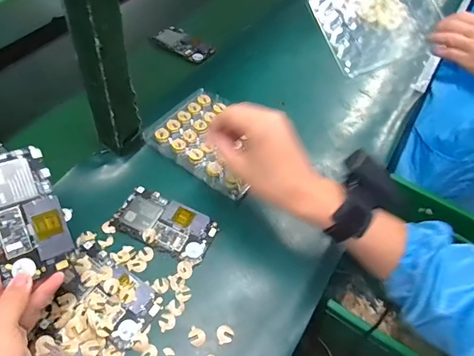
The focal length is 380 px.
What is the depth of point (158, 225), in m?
0.483
